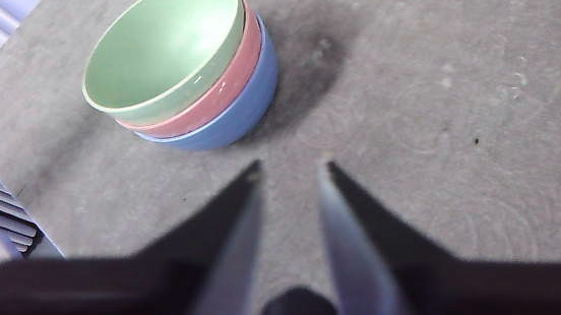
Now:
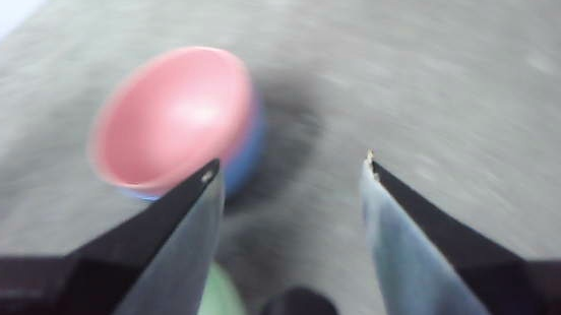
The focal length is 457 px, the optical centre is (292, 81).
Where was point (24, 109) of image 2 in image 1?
[58, 70]
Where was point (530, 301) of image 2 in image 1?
on the gripper
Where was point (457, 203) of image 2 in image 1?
[484, 110]
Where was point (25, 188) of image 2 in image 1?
[63, 142]
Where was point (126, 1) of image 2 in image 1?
out of view
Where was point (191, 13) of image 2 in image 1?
out of view
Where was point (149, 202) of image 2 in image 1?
[174, 143]
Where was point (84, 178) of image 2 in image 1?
[114, 126]
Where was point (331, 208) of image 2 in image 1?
[350, 130]
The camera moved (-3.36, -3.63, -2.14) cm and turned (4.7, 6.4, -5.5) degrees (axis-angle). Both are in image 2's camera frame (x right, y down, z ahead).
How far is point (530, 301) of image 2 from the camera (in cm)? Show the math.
Match in image 1: it moves with the camera, so can't triangulate
Depth by eye ≈ 5.6 cm
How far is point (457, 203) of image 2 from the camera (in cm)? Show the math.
Match in image 1: (484, 110)
Lens distortion: small
Without the rotation = (484, 110) rotated by (-4.7, -6.4, 5.5) degrees = (423, 161)
Disparity in y = 161 − 203 = -42 px
Pixels from centre = 161 − 81 = 80 px
Depth = (focal length × move down − pixels from centre × move ahead) / disparity = (457 × (-3.63) − 80 × (-2.14)) / (-42) = (-1658.91 − (-171.2)) / (-42) = -1487.71 / (-42) = 35.4 cm
